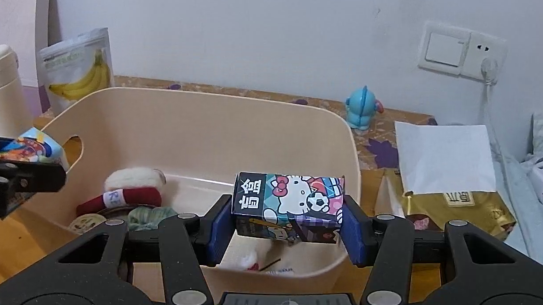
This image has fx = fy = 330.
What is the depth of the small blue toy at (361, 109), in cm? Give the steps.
True size ≈ 4.9 cm
Edge pixels: (349, 97), (371, 118)
Size in the image = √((371 − 349)² + (118 − 97)²) = 30 px
Depth = focal length × true size ÷ size in the image = 330 × 4.9 ÷ 30 = 53.9 cm
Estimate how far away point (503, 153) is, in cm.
45.3
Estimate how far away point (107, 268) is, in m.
0.063
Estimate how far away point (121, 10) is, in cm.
57.9
